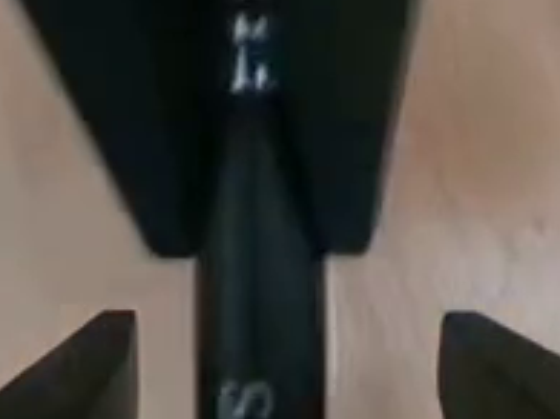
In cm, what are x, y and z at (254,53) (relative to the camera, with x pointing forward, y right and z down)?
(8.5, -0.3, -1.4)

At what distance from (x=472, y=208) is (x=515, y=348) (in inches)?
1.89

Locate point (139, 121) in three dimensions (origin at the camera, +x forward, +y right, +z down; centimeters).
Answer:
(8.0, -1.2, -0.8)

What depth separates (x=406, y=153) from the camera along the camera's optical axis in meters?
0.14

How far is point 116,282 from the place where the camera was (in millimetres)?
140

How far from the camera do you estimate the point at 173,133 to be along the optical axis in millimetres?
81

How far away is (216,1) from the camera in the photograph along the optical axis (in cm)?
8.5

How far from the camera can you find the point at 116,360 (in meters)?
0.09

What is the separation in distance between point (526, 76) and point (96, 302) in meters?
0.07

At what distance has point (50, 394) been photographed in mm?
81

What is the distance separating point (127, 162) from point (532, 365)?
43mm

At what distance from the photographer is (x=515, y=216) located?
0.14m

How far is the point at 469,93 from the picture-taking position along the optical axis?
0.15 meters

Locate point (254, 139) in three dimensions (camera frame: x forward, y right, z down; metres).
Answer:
(0.085, -0.003, -0.006)

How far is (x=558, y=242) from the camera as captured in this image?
14.2 centimetres
